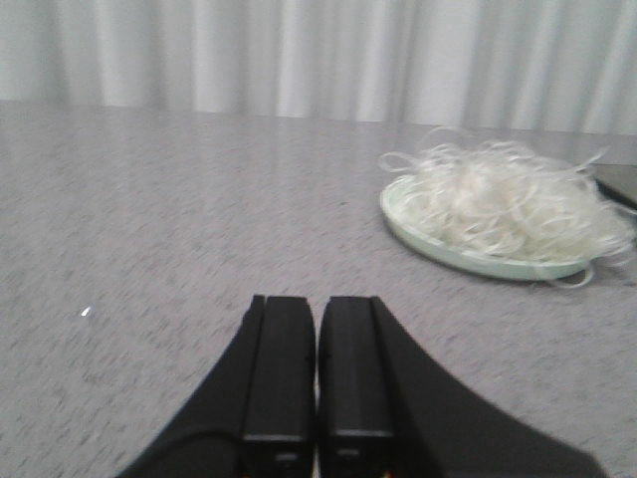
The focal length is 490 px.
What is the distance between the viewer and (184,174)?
510 mm

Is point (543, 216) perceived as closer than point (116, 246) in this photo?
Yes

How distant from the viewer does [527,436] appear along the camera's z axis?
6.6 centimetres

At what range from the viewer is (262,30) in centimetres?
73.8

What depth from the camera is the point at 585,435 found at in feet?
0.77

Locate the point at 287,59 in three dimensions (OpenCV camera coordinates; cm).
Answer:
(-4.9, -23.8, 74.0)

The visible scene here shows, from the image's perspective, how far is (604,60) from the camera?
2.628ft

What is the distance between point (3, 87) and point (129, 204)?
453 millimetres

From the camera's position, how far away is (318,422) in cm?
8.0

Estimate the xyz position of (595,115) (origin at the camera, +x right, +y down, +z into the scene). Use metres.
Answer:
(0.471, -0.174, 0.839)

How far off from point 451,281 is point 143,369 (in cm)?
21.5

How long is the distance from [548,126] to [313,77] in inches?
16.50

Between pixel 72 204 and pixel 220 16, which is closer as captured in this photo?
pixel 72 204

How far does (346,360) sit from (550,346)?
248 millimetres

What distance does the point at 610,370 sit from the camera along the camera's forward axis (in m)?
0.28

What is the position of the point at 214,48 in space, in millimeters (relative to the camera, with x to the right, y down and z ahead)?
(-156, -250, 729)

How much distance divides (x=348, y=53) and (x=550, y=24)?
0.31 m

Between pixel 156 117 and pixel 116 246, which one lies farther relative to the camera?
pixel 156 117

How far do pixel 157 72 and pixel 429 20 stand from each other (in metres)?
0.43

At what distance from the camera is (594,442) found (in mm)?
230

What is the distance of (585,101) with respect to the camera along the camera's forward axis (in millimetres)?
836

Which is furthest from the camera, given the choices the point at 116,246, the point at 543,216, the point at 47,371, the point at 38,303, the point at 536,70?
the point at 536,70

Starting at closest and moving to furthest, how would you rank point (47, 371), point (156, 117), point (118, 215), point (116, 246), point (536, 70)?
point (47, 371)
point (116, 246)
point (118, 215)
point (156, 117)
point (536, 70)
